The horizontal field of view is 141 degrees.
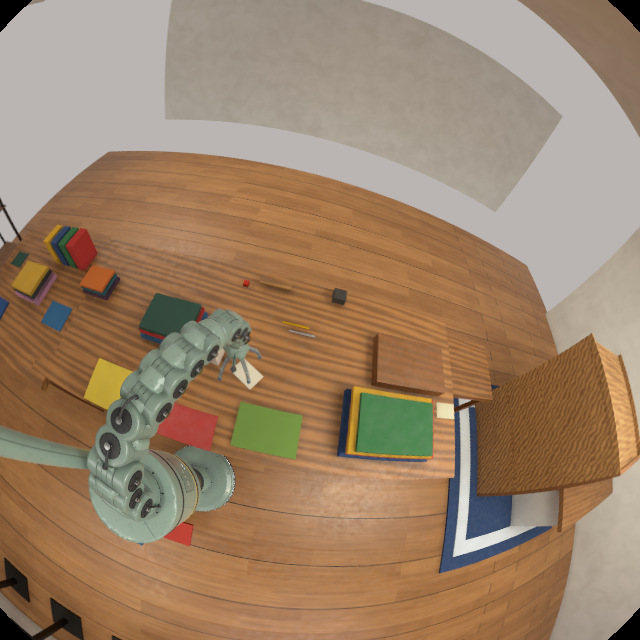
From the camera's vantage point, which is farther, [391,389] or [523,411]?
[523,411]

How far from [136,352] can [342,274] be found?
2.144 m

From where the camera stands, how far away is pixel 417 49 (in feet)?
9.215

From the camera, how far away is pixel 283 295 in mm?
1415

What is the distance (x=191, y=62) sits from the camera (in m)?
3.222

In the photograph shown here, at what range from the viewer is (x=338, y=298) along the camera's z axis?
139.9 centimetres

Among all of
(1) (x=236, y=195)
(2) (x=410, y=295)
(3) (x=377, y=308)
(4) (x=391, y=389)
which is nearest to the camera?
(4) (x=391, y=389)

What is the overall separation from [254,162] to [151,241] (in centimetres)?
231.9

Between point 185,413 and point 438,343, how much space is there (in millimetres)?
1455

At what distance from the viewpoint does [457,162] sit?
479.4 centimetres

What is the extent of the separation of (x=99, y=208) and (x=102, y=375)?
123.36 inches

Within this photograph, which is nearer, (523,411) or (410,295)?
(523,411)

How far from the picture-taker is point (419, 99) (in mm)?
3771

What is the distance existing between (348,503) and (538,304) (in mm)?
4860

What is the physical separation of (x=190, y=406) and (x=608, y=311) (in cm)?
528.4

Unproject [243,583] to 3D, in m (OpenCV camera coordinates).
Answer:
(-0.534, 1.839, 1.079)

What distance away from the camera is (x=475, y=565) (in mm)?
1344

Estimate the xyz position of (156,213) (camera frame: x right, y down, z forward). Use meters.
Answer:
(-2.044, -1.331, 2.607)

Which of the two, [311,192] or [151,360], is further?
[311,192]

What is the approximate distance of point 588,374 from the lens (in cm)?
107.8

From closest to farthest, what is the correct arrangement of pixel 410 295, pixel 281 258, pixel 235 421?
pixel 235 421 < pixel 281 258 < pixel 410 295

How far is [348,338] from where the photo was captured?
4.499ft

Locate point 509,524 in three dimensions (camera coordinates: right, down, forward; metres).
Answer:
(1.972, 2.128, 1.570)
